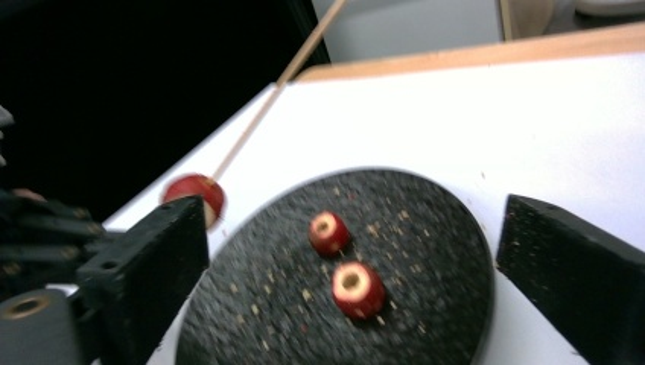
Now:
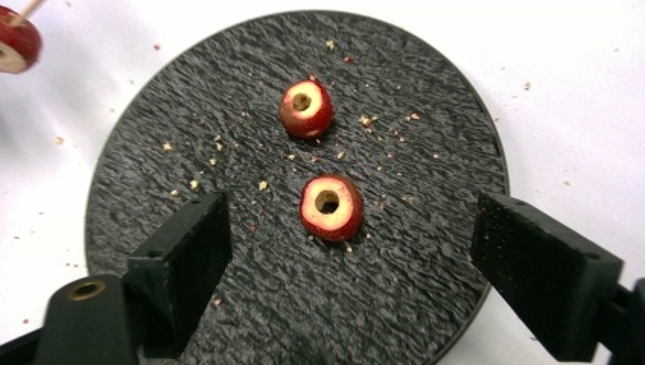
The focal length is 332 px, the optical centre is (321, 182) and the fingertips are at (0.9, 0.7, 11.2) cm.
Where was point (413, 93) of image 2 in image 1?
[399, 202]
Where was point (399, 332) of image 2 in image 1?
out of view
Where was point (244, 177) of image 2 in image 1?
[292, 294]
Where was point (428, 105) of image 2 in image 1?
[411, 205]
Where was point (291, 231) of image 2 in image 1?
[335, 326]
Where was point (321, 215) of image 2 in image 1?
[348, 292]
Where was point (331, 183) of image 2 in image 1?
[351, 267]
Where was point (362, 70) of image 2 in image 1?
[362, 200]
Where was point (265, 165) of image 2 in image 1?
[306, 280]
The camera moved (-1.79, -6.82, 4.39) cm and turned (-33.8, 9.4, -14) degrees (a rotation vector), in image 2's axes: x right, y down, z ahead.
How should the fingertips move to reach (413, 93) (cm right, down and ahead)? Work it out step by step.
Match in image 1: (399, 202)
Lens distortion: small
Without the rotation = (399, 202) rotated by (33.8, -9.4, 14) degrees = (367, 7)
Shift in y = 7 - 93 = -86 px
Pixels from centre = 7 - 182 = -175 px
Depth = (focal length * move down - pixels from centre * move ahead) / shift = (332 * (-6.82) - (-175) * 4.39) / (-86) = (-2264.24 - (-768.25)) / (-86) = -1495.99 / (-86) = 17.4 cm
Right of the camera = (x - centre x) * depth / focal length = (413 - 321) * 17.4 / 332 = 4.8 cm
Down from the camera = (y - centre y) * depth / focal length = (93 - 182) * 17.4 / 332 = -4.7 cm
From the fingertips = (right, down, depth) - fingertips = (4.8, -4.7, 17.4) - (0.9, 0.7, 11.2) = (3.9, -5.4, 6.2) cm
Between the fingers? no
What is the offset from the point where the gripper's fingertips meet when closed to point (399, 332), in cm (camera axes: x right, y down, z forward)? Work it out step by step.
Match in image 1: out of view, so can't triangulate
Depth: about 13.4 cm
Right of the camera = (x - centre x) * depth / focal length = (399 - 321) * 13.4 / 332 = 3.1 cm
Down from the camera = (y - centre y) * depth / focal length = (332 - 182) * 13.4 / 332 = 6.1 cm
From the fingertips = (right, down, depth) - fingertips = (3.1, 6.1, 13.4) - (0.9, 0.7, 11.2) = (2.2, 5.4, 2.2) cm
Between the fingers? no
